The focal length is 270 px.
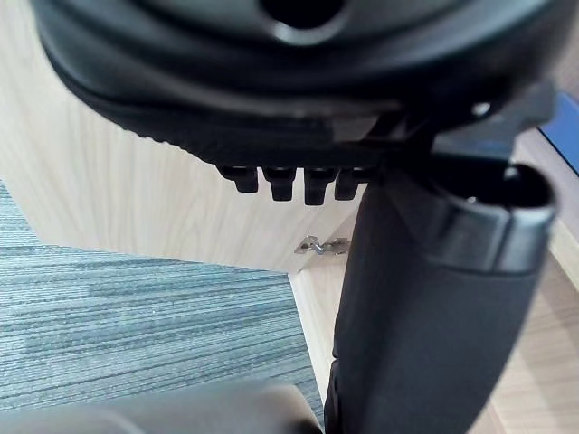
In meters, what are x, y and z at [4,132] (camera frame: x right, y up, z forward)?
(-0.274, 0.091, 0.241)

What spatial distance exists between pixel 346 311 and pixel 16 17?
10.86 inches

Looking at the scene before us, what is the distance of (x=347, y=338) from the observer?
63 mm

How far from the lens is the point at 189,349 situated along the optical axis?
46.0 cm

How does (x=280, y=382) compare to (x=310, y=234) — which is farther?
(x=280, y=382)

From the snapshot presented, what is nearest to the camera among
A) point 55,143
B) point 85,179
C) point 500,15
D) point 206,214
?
point 500,15

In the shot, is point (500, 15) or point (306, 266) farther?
point (306, 266)

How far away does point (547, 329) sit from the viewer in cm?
47.8

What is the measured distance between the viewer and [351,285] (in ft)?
0.21

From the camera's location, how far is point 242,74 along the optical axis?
1.66 inches

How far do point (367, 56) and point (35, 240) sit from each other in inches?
24.22

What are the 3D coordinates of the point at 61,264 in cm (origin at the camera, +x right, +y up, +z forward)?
(-40.1, -5.6, 44.7)

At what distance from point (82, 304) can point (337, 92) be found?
54.5 centimetres

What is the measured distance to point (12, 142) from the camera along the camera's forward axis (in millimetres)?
252

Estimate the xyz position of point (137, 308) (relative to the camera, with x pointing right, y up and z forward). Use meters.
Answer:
(-0.278, -0.133, 0.459)

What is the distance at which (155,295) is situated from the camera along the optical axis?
480 mm

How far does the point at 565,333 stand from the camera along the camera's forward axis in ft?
1.50

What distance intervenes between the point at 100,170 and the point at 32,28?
0.14 m

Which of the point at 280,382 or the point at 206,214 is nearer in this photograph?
the point at 206,214

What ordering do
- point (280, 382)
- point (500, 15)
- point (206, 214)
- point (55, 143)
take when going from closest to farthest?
point (500, 15)
point (55, 143)
point (206, 214)
point (280, 382)

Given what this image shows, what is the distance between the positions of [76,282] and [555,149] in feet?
2.22

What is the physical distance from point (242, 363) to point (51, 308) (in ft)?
1.02

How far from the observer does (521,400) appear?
515mm
